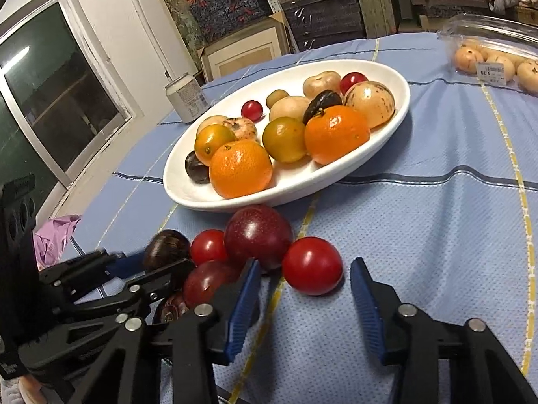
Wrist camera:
Should the white dish at <184, 189> go down or up in the frame in order to reach the red tomato at <311, 264>?
Answer:
Down.
With an aperture of 2 cm, is the gripper wide enough for the red tomato at <311, 264>? Reply YES or NO.
Answer:
NO.
Imagine sliding the dark fruit at <256, 231> to where the white dish at <184, 189> is: how far left/right, up/down and forward/back does it go, by the camera's axes?
Answer:
8.7 cm to the left / 2.9 cm up / 8.1 cm forward.
Is the white dish at <184, 189> positioned on the right or on the left of the red tomato at <311, 264>, as seen in the image?
Answer:
Left.
to bring the red tomato at <311, 264> to the white dish at <184, 189>, closer to camera or farther from camera?
Answer:
Farther.
